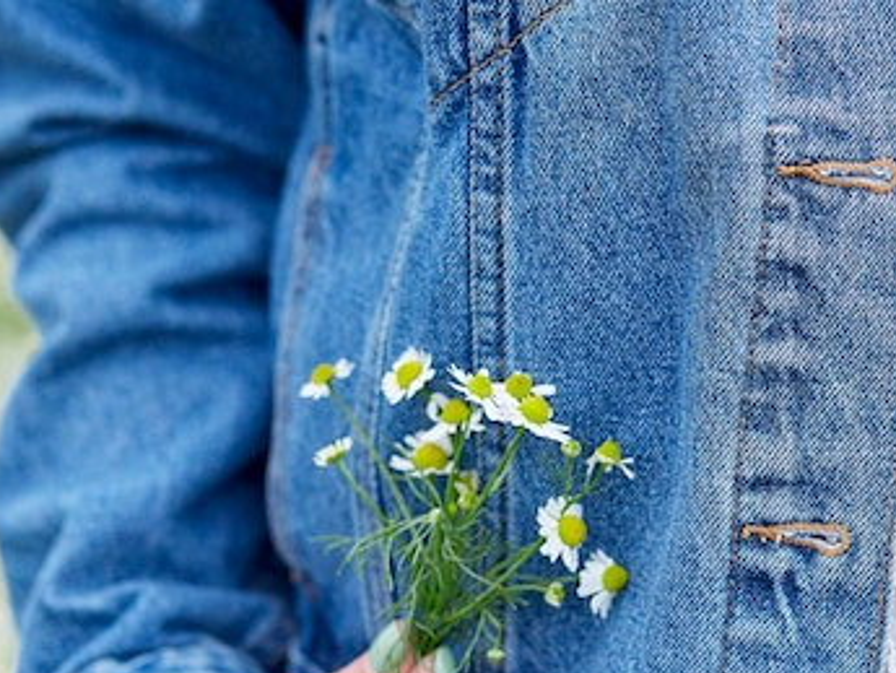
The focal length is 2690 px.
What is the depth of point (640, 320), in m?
0.69
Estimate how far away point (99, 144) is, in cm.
81.4
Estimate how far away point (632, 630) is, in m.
0.70
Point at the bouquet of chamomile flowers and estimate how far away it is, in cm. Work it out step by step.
Position in the image: (460, 500)
Edge pixels: (396, 362), (523, 604)
Size in pixels = √((523 - 396)² + (604 - 362)²) = 273 px
Physical size ≈ 7.2 cm
Depth = focal length · physical size / size in pixels = 2690 · 7.2 / 273 = 70.9 cm
